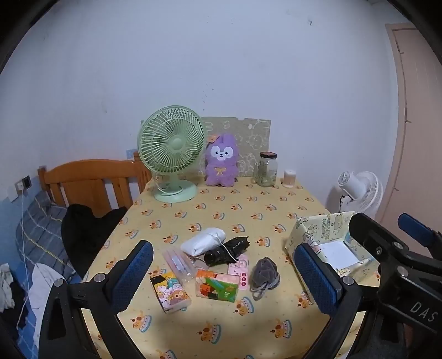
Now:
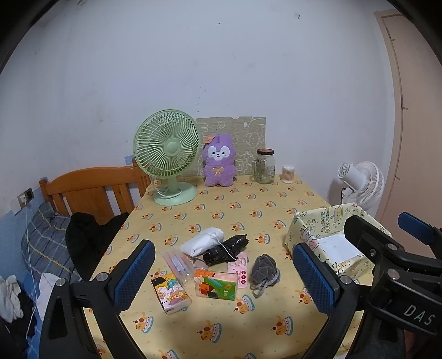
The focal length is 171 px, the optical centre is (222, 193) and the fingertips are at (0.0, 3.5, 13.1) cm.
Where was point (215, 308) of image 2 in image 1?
[214, 309]
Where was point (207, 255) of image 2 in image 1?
[209, 255]
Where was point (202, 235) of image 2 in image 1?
[203, 235]
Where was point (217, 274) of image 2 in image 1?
[219, 275]
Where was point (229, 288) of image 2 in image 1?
[231, 290]
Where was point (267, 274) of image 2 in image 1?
[268, 277]
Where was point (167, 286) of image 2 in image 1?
[167, 285]
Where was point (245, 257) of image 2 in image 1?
[246, 259]
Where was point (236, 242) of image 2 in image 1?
[237, 244]
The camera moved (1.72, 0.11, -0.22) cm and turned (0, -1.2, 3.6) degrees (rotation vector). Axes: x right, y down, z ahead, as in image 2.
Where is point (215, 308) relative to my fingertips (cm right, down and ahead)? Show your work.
Match in image 1: (214, 309)
Lens distortion: too large to triangulate
Depth by eye ≈ 24.6 cm
Right of the camera ≈ -1.3 cm
Down from the camera ≈ 19.8 cm
From the fingertips = (right, down, depth) - fingertips = (-1.3, 19.8, 24.6) - (0.0, 3.5, 13.1) = (-1.3, 16.3, 11.5) cm
If I closed now, would that point be between the fingertips? no
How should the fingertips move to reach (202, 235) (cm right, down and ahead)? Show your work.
Match in image 1: (203, 235)
Lens distortion: small
Corrected for the turn = (203, 235) rotated by (0, 1.2, -3.6) degrees = (209, 236)
Disparity in x = 209 - 202 = 7 px, too small to triangulate
Depth by eye ≈ 36.3 cm
Right of the camera ≈ -4.5 cm
Down from the camera ≈ 9.3 cm
From the fingertips = (right, down, depth) - fingertips = (-4.5, 9.3, 36.3) - (0.0, 3.5, 13.1) = (-4.5, 5.8, 23.2) cm
If I closed now, would that point be between the fingertips? no
